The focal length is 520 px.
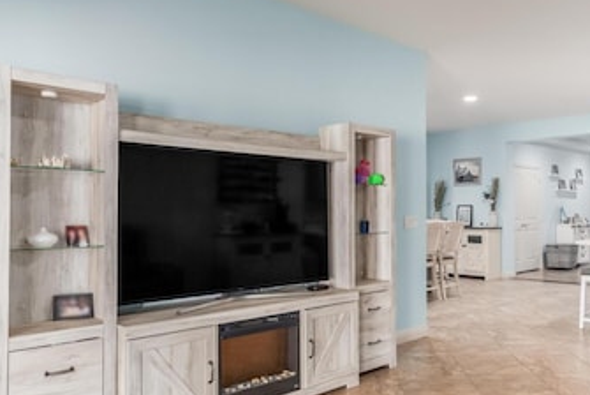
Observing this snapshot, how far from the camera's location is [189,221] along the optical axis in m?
3.07

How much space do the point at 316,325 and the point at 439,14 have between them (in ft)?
8.34

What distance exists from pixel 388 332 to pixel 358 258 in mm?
622

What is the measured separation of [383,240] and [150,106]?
1927 mm

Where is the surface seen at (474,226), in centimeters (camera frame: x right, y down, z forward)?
(335, 54, 936)

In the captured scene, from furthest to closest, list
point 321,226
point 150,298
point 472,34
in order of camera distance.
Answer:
point 472,34
point 321,226
point 150,298

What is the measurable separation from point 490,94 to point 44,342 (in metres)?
6.00

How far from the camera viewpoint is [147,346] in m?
2.70

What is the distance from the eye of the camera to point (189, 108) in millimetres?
3396

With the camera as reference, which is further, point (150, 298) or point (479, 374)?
point (479, 374)

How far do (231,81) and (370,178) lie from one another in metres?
1.23

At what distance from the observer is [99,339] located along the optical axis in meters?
2.64

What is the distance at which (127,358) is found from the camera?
104 inches

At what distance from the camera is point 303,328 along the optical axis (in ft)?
10.9

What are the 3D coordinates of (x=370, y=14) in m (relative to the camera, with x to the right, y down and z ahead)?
(0.61, -1.42, 4.08)

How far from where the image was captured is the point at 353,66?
4.37m

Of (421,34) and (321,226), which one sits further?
(421,34)

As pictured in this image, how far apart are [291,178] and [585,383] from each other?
249 cm

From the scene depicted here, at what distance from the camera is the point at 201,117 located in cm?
344

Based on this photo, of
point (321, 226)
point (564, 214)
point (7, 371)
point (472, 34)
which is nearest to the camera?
point (7, 371)

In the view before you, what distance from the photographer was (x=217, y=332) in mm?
2951

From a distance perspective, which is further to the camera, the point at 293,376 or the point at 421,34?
the point at 421,34

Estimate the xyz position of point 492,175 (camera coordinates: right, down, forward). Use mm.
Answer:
(3621, -401, 9191)
